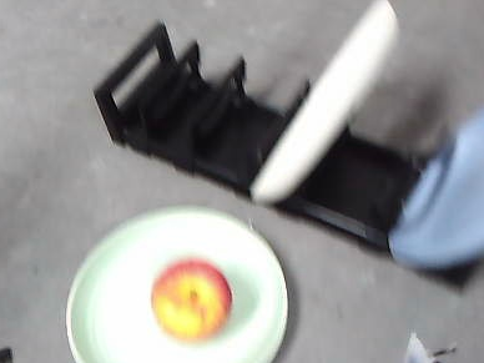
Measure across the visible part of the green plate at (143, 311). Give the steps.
Physical size ≈ 19.9 cm
Edges: (66, 311), (286, 311)
Apparent size = 286 − 66 = 220 px
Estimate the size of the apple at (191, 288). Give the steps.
Physical size ≈ 6.8 cm
Edges: (191, 258), (191, 339)
Apparent size = 339 − 258 = 81 px
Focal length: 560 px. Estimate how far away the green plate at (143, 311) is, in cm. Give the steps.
Distance = focal length × physical size / apparent size = 560 × 19.9 / 220 = 50.7 cm
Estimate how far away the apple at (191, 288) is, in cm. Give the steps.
Distance = focal length × physical size / apparent size = 560 × 6.8 / 81 = 47.0 cm
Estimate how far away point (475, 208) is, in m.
0.458
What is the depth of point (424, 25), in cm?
68.3
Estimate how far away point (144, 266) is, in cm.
55.1
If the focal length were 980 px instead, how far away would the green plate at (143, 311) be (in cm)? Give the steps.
Distance = focal length × physical size / apparent size = 980 × 19.9 / 220 = 88.6 cm
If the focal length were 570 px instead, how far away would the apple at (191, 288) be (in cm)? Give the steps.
Distance = focal length × physical size / apparent size = 570 × 6.8 / 81 = 47.9 cm
